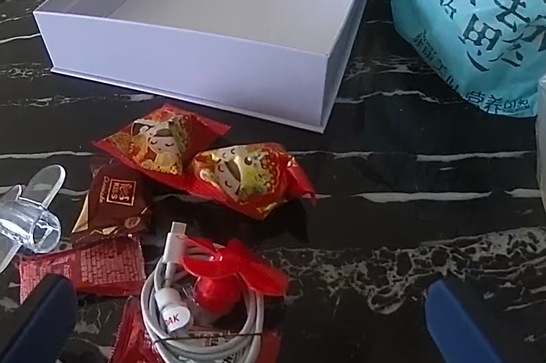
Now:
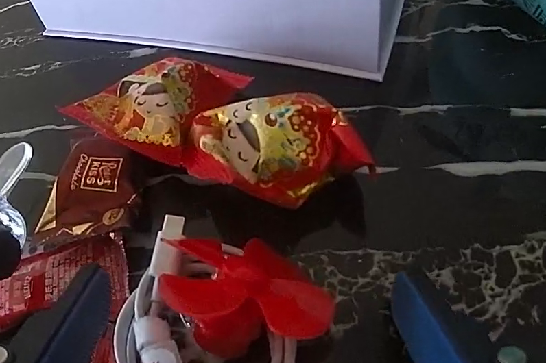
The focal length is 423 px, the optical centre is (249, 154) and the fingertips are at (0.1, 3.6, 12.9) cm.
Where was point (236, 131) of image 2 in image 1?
[224, 167]
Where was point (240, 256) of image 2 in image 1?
[226, 249]
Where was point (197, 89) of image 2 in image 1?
[191, 134]
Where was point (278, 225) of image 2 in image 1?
[249, 231]
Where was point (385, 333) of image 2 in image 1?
[321, 302]
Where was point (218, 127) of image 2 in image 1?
[211, 164]
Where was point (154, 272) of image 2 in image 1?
[166, 260]
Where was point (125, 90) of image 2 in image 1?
[137, 131]
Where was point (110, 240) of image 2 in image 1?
[129, 239]
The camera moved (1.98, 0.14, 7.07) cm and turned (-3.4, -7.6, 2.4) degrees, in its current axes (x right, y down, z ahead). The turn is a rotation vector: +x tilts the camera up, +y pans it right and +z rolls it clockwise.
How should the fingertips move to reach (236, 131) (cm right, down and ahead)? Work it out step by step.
In image 1: (224, 167)
Lens distortion: small
With the camera's turn undone = (224, 167) rotated by (3.4, 7.6, -2.4) degrees = (280, 142)
Shift in x = 280 - 236 = 44 px
Pixels from centre = 280 - 249 = 31 px
Depth = (focal length * move right - pixels from centre * move ahead) / shift = (423 * 1.98 - 31 * 7.07) / 44 = (837.54 - 219.17) / 44 = 618.37 / 44 = 14.1 cm
Right of the camera = (x - centre x) * depth / focal length = (236 - 249) * 14.1 / 423 = -0.4 cm
Down from the camera = (y - centre y) * depth / focal length = (131 - 154) * 14.1 / 423 = -0.8 cm
From the fingertips = (right, down, depth) - fingertips = (-0.4, -0.8, 14.1) - (0.1, 3.6, 12.9) = (-0.5, -4.4, 1.2) cm
Would the fingertips close on that exact spot? no
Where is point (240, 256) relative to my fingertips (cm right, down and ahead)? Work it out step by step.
In image 1: (226, 249)
Lens distortion: small
With the camera's turn undone = (226, 249) rotated by (3.4, 7.6, -2.4) degrees = (286, 223)
Shift in x = 286 - 240 = 46 px
Pixels from centre = 286 - 249 = 37 px
Depth = (focal length * move right - pixels from centre * move ahead) / shift = (423 * 1.98 - 37 * 7.07) / 46 = (837.54 - 261.59) / 46 = 575.95 / 46 = 12.5 cm
Right of the camera = (x - centre x) * depth / focal length = (240 - 249) * 12.5 / 423 = -0.3 cm
Down from the camera = (y - centre y) * depth / focal length = (256 - 154) * 12.5 / 423 = 3.0 cm
From the fingertips = (right, down, depth) - fingertips = (-0.3, 3.0, 12.5) - (0.1, 3.6, 12.9) = (-0.4, -0.6, -0.4) cm
Would the fingertips close on that exact spot? yes
